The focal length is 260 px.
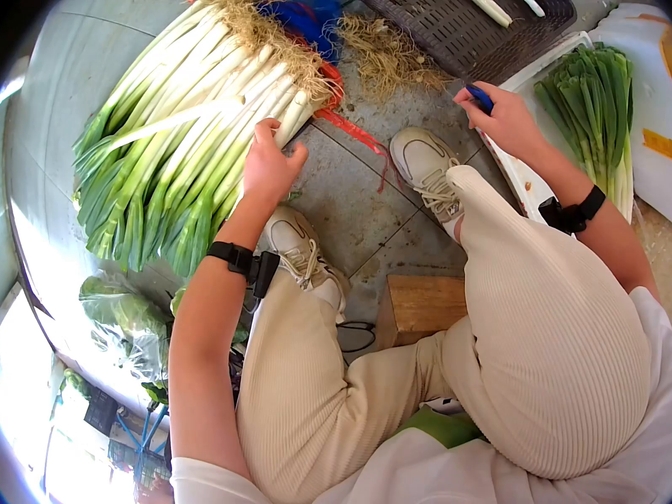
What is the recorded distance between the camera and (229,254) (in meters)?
0.323

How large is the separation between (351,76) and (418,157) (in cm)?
19.7

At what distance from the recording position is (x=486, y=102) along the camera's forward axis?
248 millimetres

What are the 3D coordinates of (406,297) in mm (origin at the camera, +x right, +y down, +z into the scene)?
(159, 103, 569)

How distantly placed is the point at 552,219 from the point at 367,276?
0.452 metres

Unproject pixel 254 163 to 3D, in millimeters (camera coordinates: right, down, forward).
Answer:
(-121, -130, 354)

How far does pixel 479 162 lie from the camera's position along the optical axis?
467mm

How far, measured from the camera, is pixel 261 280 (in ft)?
1.225

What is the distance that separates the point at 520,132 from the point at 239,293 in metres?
0.424

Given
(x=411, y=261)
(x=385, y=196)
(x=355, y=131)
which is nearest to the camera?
(x=355, y=131)

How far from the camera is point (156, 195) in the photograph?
401mm

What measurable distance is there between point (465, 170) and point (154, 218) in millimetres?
550

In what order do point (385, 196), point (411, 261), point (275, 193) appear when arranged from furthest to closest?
point (411, 261) > point (385, 196) > point (275, 193)

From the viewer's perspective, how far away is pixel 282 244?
1.781 feet

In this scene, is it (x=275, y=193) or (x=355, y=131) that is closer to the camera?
(x=275, y=193)

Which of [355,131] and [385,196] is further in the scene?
[385,196]

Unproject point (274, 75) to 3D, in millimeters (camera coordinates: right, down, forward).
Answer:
(-98, -266, 316)

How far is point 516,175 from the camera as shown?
1.440 feet

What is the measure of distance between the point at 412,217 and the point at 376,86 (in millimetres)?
291

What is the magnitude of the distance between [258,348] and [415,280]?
43.8 cm

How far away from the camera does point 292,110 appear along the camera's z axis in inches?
13.74

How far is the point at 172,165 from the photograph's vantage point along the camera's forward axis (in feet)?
1.232
